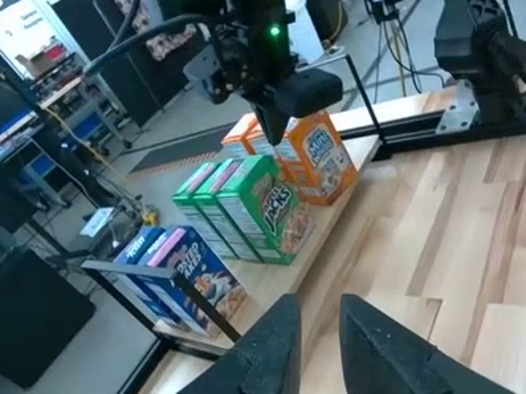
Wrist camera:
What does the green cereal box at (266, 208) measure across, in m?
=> 0.084m
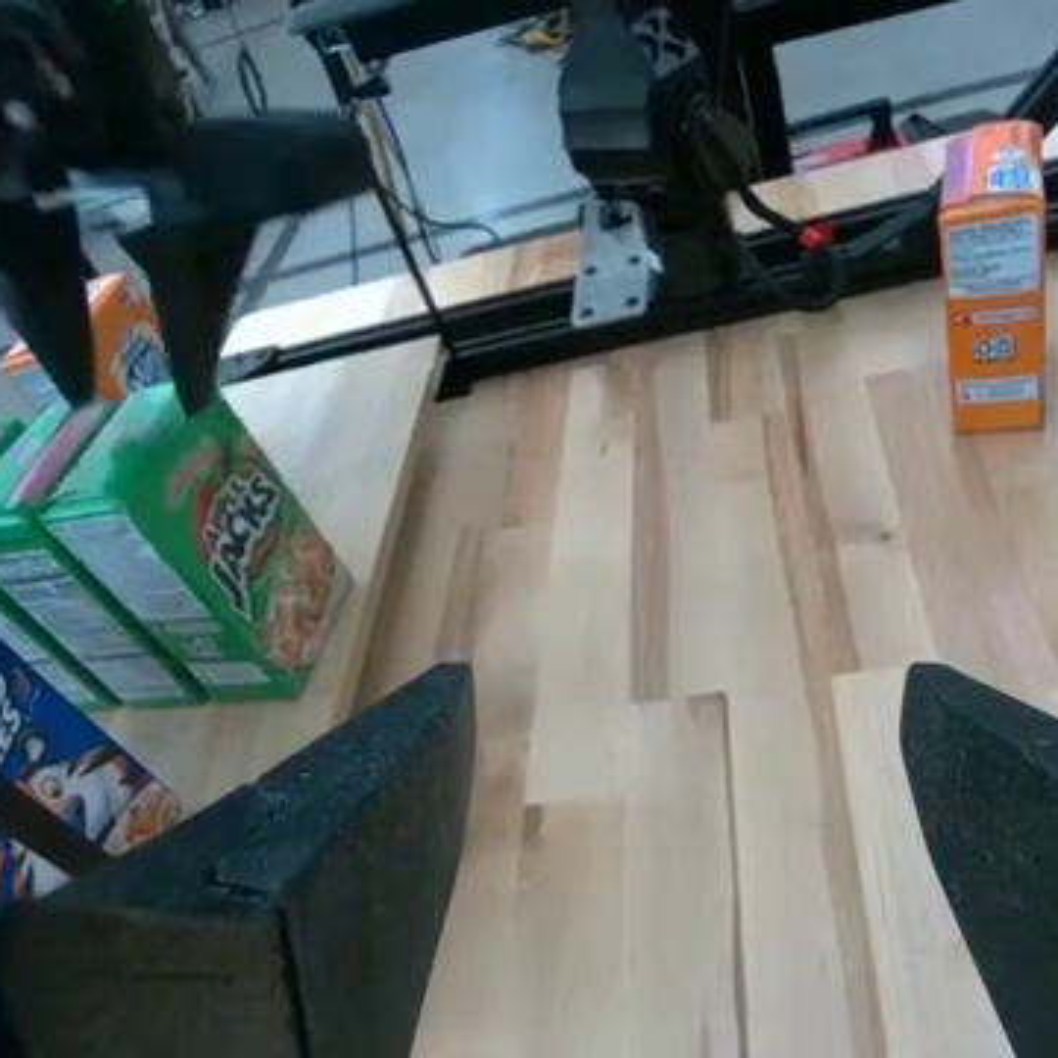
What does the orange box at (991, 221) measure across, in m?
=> 0.040m
